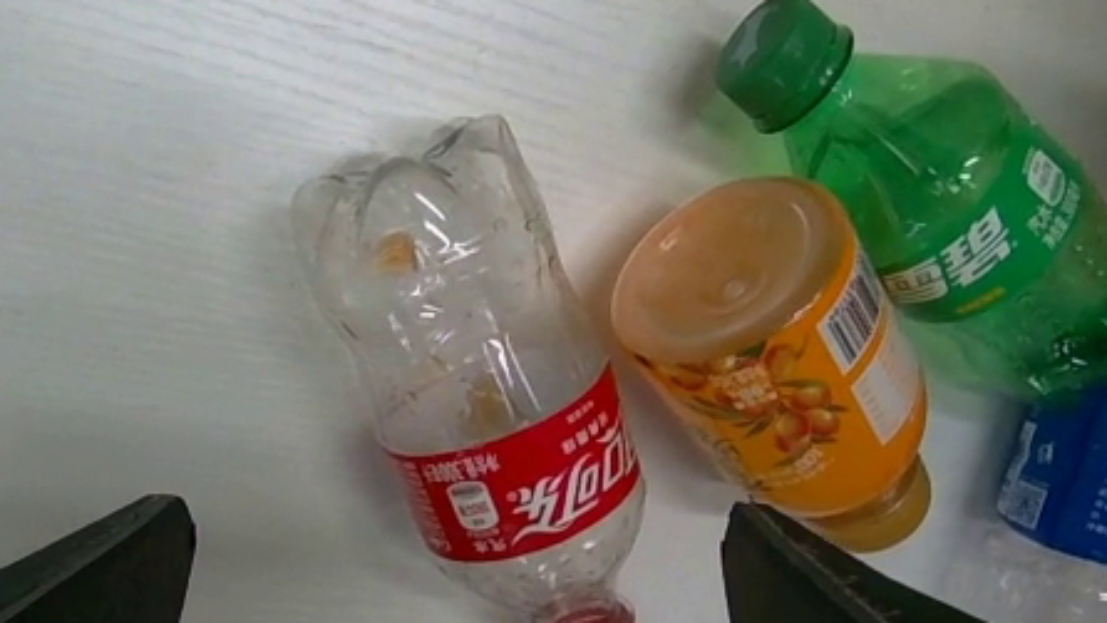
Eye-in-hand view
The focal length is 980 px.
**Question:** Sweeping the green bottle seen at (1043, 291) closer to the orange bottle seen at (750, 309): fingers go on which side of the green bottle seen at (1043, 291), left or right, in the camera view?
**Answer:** right

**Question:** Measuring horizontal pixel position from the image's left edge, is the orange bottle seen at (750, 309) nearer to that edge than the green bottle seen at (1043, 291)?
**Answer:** yes

